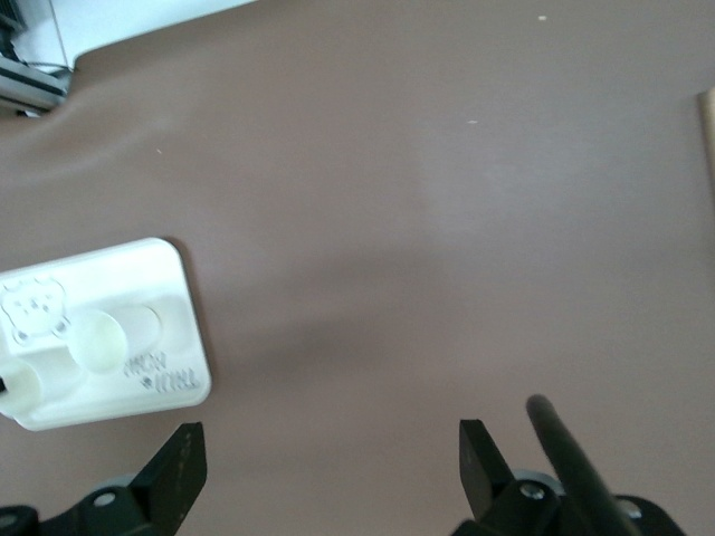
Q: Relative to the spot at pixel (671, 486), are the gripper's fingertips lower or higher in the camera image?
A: Higher.
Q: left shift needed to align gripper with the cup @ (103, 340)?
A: Yes.
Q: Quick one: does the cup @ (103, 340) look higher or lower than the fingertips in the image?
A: Higher.
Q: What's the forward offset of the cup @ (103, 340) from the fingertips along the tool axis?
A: 33.8cm.
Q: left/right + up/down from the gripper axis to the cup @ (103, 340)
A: 28.8cm to the left, then 6.2cm down.
